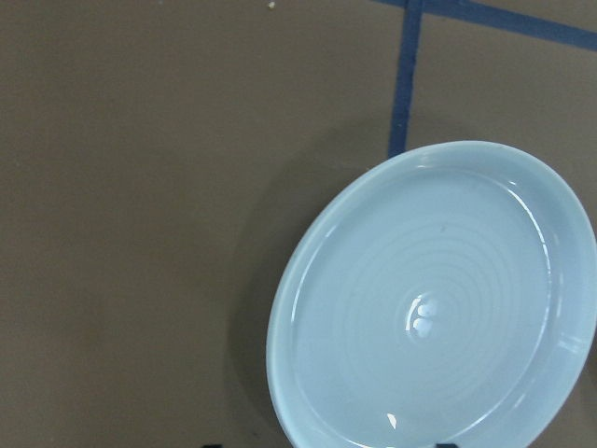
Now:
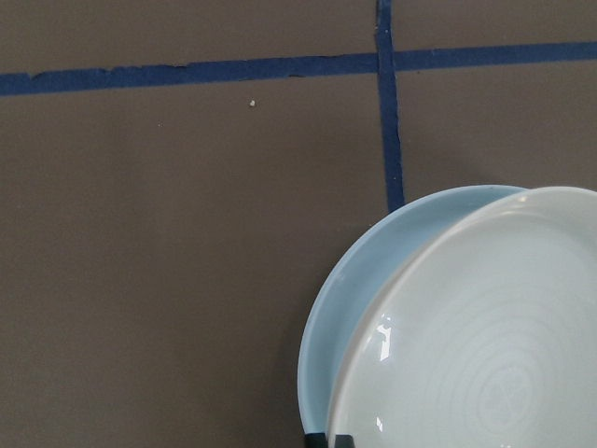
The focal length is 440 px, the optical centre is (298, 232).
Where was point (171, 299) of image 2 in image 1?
[140, 208]
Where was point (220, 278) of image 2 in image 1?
[200, 195]
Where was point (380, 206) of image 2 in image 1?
[380, 151]
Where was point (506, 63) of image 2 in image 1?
[523, 33]
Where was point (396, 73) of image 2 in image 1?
[423, 14]
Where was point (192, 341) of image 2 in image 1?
[156, 260]
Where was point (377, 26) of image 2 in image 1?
out of view
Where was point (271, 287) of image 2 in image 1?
[255, 215]
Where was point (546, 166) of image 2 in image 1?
[538, 146]
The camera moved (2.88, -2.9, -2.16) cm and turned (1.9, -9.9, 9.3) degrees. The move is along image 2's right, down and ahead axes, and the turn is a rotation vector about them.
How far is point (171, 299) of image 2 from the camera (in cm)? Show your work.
In image 1: (140, 208)
Lens distortion: small
Without the rotation = (140, 208) rotated by (-1.9, 9.9, -9.3) degrees = (221, 242)
Shift in y = 242 - 299 = -57 px
Pixels from centre = 242 - 232 = 10 px
Depth = (focal length * move down - pixels from centre * move ahead) / shift = (440 * (-2.9) - 10 * (-2.16)) / (-57) = (-1276 - (-21.6)) / (-57) = -1254.4 / (-57) = 22.0 cm
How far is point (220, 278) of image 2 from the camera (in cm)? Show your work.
In image 1: (200, 195)
Lens distortion: small
Without the rotation = (200, 195) rotated by (-1.9, 9.9, -9.3) degrees = (274, 220)
Shift in y = 220 - 278 = -58 px
Pixels from centre = 220 - 232 = -12 px
Depth = (focal length * move down - pixels from centre * move ahead) / shift = (440 * (-2.9) - (-12) * (-2.16)) / (-58) = (-1276 - 25.92) / (-58) = -1301.92 / (-58) = 22.4 cm
